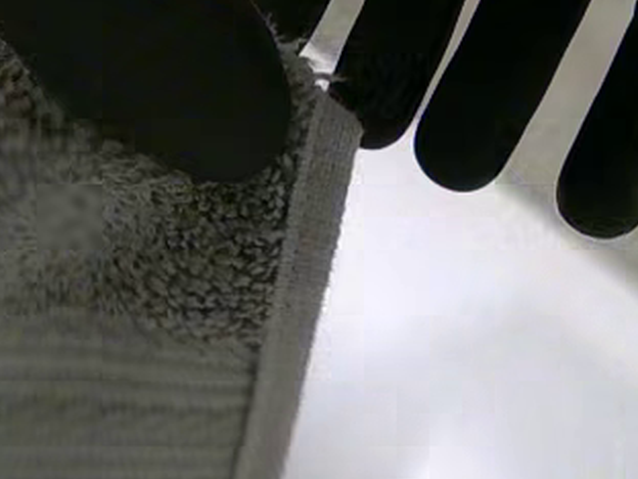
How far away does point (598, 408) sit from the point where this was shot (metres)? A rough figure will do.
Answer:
Roughly 0.46 metres.
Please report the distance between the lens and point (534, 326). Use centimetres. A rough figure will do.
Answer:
Roughly 50 centimetres.
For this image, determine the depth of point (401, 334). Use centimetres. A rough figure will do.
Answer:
Roughly 42 centimetres.
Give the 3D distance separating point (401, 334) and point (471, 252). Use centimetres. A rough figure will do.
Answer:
Roughly 15 centimetres.
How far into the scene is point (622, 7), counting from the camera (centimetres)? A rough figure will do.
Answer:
Roughly 62 centimetres.
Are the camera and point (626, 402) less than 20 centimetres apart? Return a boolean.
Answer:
False
